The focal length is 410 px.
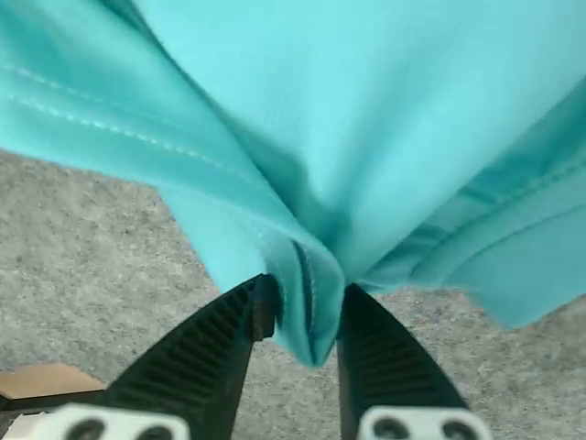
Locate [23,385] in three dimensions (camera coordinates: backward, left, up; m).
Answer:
(-0.213, 0.144, -0.085)

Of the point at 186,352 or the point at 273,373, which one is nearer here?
the point at 186,352

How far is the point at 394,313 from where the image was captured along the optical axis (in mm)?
160

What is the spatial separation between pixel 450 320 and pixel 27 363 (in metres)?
0.19

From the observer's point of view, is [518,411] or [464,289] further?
[518,411]

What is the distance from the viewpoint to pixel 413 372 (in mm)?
89

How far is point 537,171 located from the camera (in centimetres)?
12.2

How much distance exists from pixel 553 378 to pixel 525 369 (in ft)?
0.04

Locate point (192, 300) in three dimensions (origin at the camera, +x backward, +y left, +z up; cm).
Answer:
(-16.5, 4.4, -3.2)

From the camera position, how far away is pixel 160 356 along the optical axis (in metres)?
0.09

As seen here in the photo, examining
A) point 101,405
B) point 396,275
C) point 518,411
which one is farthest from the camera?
point 518,411

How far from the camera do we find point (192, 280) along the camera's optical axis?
0.16m

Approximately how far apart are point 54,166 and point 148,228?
0.04 meters

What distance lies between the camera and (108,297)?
16.8 cm

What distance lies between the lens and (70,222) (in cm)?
15.1

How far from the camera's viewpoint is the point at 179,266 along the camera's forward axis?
15.7cm

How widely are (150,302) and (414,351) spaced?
0.11m

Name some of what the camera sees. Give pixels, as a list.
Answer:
- teal shirt (366, 119)
